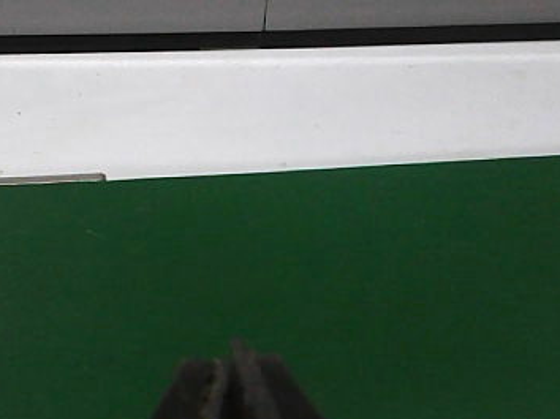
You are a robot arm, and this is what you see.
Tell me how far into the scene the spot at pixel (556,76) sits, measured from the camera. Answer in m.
around 0.572 m
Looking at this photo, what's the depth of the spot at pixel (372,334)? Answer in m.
around 0.341 m
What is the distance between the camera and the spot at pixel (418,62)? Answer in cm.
around 57.1 cm
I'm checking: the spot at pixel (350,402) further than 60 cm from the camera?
nope
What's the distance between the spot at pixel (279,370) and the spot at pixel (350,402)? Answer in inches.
around 8.5 in
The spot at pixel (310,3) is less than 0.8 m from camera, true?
yep
